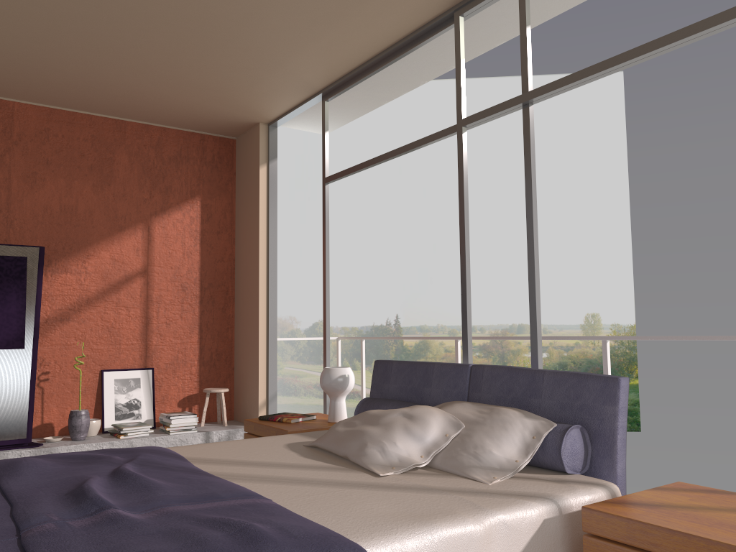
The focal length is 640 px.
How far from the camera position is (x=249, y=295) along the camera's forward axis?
6177 millimetres

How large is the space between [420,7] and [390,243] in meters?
19.0

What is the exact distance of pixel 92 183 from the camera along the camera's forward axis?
5.79 metres

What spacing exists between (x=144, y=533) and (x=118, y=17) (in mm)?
3513

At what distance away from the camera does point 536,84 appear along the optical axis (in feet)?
75.7

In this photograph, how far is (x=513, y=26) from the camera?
4288 millimetres

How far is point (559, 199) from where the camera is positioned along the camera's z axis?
74.2 ft

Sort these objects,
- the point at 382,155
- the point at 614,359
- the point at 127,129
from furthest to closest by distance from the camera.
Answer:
the point at 614,359, the point at 127,129, the point at 382,155

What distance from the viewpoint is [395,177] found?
23221 mm

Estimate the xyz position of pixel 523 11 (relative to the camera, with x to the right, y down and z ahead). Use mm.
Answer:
(875, -1489, 3584)

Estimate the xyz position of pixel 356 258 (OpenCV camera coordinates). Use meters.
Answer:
(-0.43, -0.64, 23.10)

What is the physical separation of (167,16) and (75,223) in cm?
238

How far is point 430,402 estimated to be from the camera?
132 inches

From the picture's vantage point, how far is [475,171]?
23.0 m

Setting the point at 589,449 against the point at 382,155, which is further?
the point at 382,155

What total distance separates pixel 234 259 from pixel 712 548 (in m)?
5.41

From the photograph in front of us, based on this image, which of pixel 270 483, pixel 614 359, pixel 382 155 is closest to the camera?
pixel 270 483

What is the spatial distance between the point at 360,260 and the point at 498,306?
5.17 meters

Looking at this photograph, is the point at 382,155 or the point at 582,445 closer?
the point at 582,445

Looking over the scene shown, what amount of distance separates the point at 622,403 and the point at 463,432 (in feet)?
2.09

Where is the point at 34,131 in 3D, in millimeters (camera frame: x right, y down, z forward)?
(-2908, -1255, 5551)

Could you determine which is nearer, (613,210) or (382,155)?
(382,155)

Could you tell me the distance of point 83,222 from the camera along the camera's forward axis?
5.72 m
